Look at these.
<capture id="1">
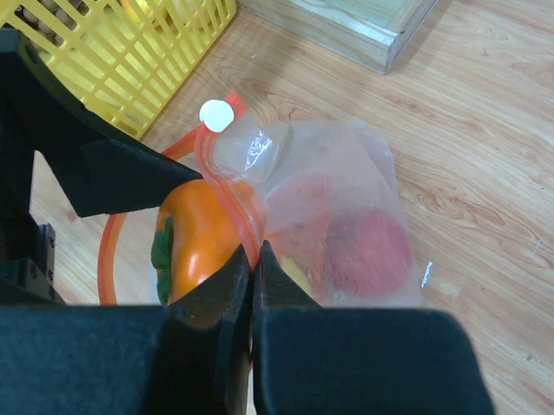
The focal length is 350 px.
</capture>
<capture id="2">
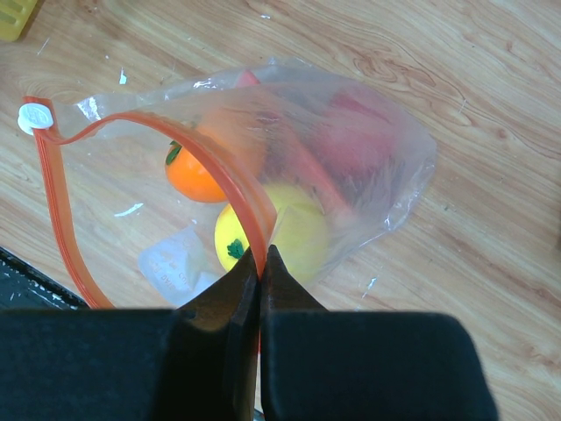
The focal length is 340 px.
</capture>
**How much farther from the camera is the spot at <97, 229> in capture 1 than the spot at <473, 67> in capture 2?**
9.0 centimeters

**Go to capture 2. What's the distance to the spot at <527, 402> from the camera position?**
Approximately 33.8 centimeters

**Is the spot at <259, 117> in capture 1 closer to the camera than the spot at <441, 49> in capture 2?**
No

